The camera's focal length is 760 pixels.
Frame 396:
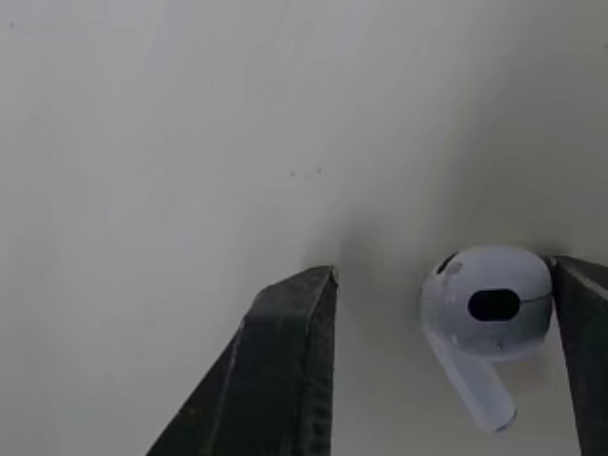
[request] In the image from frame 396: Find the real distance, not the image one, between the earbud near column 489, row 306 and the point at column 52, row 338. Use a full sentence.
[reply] Measured point to point, the earbud near column 489, row 306 and the point at column 52, row 338 are 6.8 cm apart.
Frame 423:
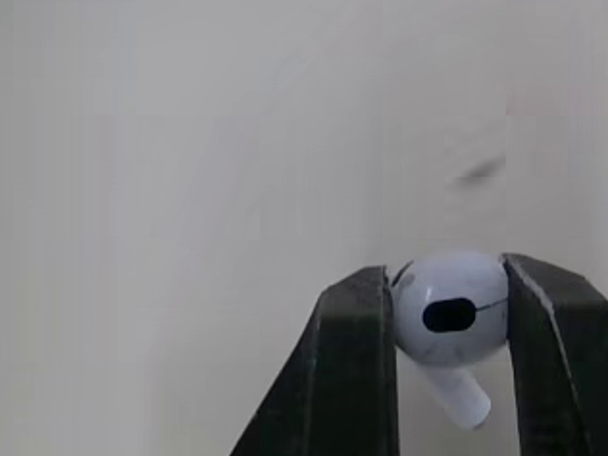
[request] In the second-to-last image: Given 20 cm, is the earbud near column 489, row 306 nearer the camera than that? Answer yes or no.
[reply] Yes
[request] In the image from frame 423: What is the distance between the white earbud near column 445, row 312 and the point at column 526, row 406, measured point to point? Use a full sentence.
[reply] The segment joining the white earbud near column 445, row 312 and the point at column 526, row 406 has a length of 1.6 cm.
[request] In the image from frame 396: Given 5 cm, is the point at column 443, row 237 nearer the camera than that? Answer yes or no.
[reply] No
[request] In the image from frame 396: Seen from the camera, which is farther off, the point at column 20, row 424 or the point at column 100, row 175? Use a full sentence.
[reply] Between the point at column 100, row 175 and the point at column 20, row 424, the one that lies farther from the camera is the point at column 20, row 424.
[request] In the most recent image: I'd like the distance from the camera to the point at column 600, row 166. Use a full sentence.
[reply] Measured from the camera, the point at column 600, row 166 is 14.6 cm away.
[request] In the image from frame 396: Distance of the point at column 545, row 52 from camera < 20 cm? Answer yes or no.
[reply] Yes
